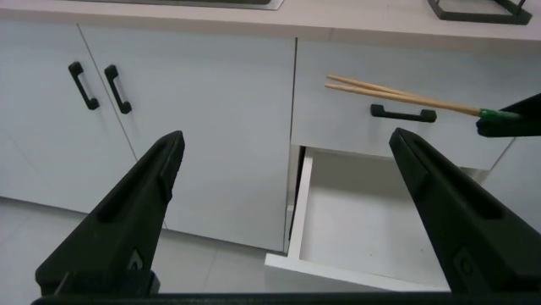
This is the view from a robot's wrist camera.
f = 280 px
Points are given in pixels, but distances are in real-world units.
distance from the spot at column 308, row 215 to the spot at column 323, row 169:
15.0 centimeters.
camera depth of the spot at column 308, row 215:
64.4 centimeters.
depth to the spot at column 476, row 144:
48.4 centimeters.
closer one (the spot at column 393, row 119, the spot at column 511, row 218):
The spot at column 511, row 218.
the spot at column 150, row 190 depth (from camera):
9.4 centimeters.
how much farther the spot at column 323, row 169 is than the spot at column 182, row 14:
29.6 centimeters.
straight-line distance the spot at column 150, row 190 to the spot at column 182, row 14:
43.3 centimeters.
